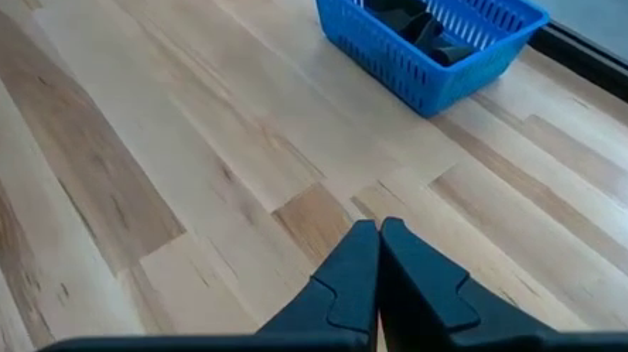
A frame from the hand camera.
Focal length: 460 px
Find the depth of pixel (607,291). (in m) 0.245 m
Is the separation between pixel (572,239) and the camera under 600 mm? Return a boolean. true
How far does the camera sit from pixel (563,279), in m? 0.250 m
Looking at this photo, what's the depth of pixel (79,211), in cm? 27.5 cm
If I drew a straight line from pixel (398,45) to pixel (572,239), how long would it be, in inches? 6.3 in
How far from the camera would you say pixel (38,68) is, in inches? 13.9 in
